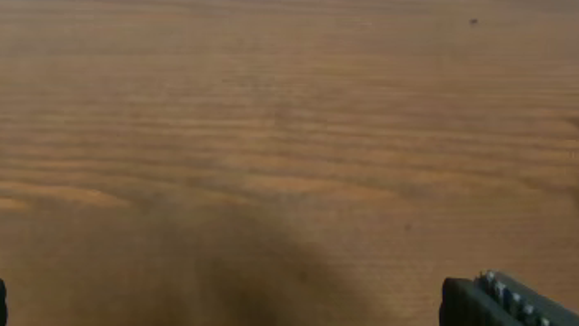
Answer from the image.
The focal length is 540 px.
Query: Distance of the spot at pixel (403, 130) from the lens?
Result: approx. 37 centimetres
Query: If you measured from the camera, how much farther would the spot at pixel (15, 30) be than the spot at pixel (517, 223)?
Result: approx. 8 centimetres
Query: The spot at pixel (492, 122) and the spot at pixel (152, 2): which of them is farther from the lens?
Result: the spot at pixel (152, 2)
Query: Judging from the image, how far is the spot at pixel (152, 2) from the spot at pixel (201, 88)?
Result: approx. 12 centimetres
